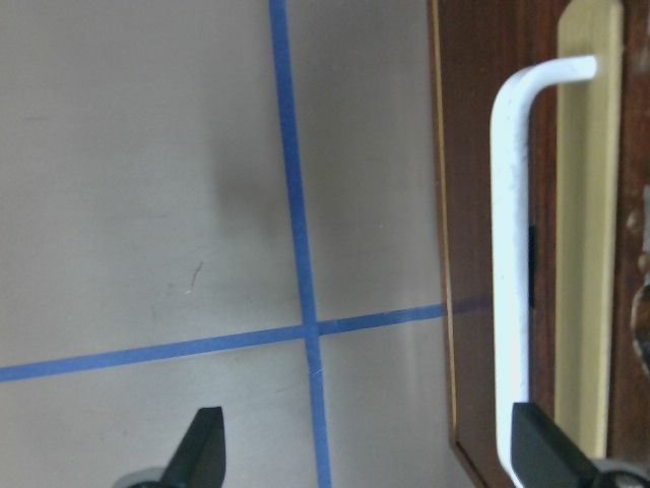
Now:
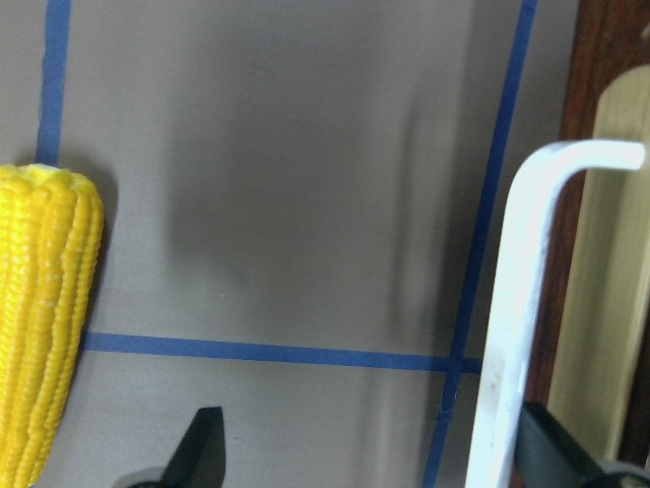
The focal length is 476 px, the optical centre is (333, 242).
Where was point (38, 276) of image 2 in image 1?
out of view
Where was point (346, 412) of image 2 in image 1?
[216, 390]
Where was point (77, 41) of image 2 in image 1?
out of view
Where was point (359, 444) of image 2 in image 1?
[238, 416]
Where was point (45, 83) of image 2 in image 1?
out of view
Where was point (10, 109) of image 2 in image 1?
out of view
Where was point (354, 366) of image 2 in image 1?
[210, 348]
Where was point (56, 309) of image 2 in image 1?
out of view
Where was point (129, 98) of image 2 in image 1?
out of view
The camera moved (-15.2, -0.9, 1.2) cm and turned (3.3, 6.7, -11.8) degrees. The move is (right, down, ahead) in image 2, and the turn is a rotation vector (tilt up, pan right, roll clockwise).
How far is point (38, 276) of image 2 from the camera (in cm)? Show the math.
In image 1: out of view, so can't triangulate
Depth by eye ≈ 21.6 cm
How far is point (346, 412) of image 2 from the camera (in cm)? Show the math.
In image 1: (216, 390)
Lens distortion: small
With the camera's turn undone = (216, 390) rotated by (-3.3, -6.7, 11.8) degrees = (120, 392)
Disparity in x = 120 − 346 = -226 px
Pixels from centre = 120 − 333 = -213 px
Depth = (focal length × move right − pixels from centre × move ahead) ÷ disparity = (476 × (-15.2) − (-213) × 1.2) ÷ (-226) = (-7235.2 − (-255.6)) ÷ (-226) = -6979.6 ÷ (-226) = 30.9 cm
